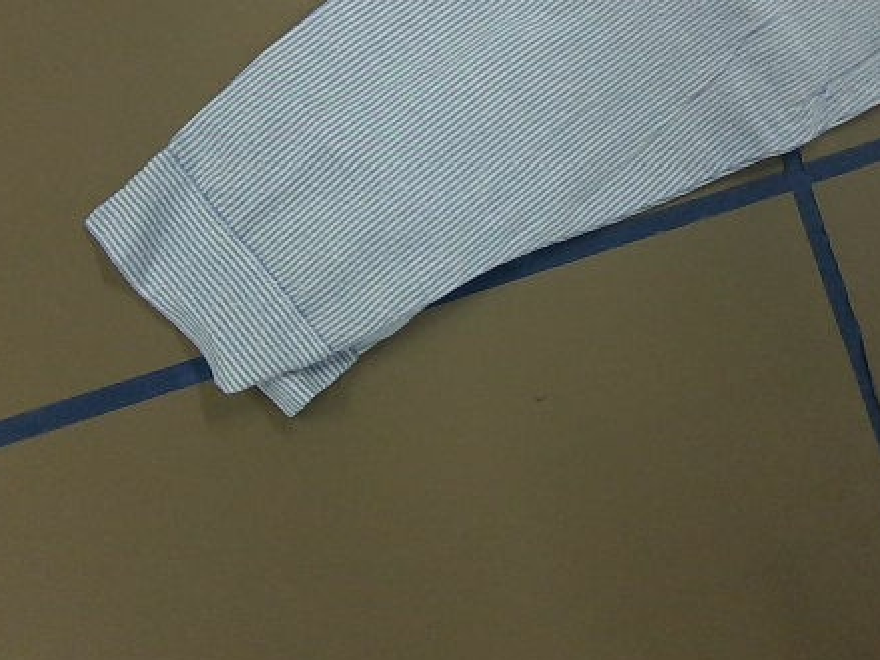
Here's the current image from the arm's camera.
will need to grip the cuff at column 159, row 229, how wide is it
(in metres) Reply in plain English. Close to 0.041 m.
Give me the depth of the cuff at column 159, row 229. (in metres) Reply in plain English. 0.373 m.
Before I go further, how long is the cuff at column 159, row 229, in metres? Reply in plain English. Probably 0.097 m.
